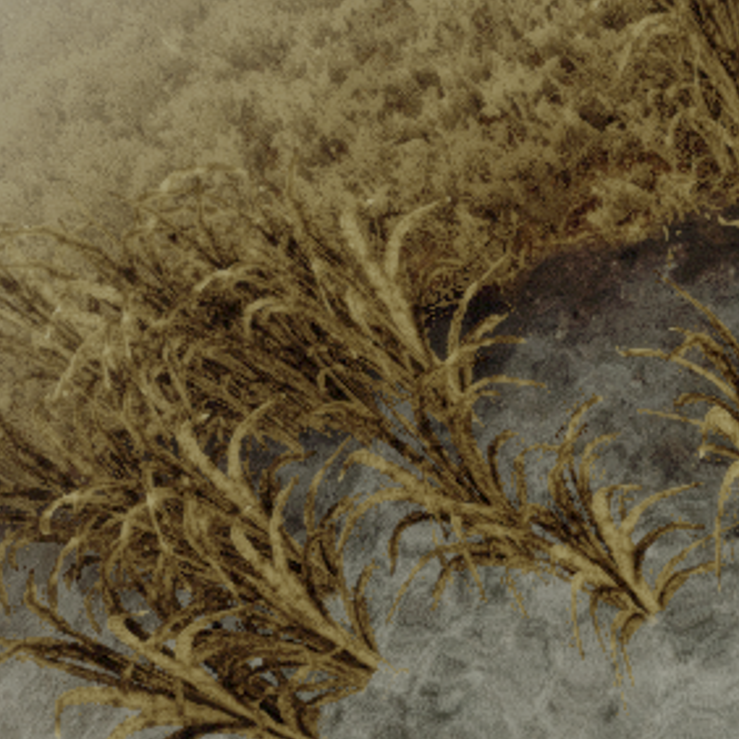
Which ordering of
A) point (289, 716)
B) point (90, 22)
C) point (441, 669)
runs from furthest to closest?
1. point (90, 22)
2. point (441, 669)
3. point (289, 716)

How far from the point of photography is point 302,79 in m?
6.55

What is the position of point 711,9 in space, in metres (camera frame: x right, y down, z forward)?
(1.41, -1.50, 3.37)

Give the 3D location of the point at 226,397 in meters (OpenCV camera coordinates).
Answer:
(-0.67, 0.10, 3.91)

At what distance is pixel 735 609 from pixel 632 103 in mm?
2573

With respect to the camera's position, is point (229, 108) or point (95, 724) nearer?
point (95, 724)

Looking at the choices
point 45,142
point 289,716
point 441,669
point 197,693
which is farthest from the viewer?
point 45,142

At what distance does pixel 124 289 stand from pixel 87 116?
5980 millimetres

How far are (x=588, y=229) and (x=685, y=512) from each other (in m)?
1.59

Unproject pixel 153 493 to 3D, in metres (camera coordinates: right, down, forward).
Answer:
(-0.74, 0.40, 2.92)

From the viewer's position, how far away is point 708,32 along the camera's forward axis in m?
3.63

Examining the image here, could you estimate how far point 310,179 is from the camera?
611cm

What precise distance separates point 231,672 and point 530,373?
6.82 feet

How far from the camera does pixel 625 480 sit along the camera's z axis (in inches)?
155

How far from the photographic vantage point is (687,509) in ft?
12.3

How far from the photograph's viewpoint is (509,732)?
145 inches

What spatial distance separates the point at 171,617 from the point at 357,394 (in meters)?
1.67

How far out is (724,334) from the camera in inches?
90.5

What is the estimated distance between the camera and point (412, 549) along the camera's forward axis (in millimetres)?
4271

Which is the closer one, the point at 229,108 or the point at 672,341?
the point at 672,341

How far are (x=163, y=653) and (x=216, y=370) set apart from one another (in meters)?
1.47

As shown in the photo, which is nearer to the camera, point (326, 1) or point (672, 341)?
point (672, 341)

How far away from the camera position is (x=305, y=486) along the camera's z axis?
15.6 feet
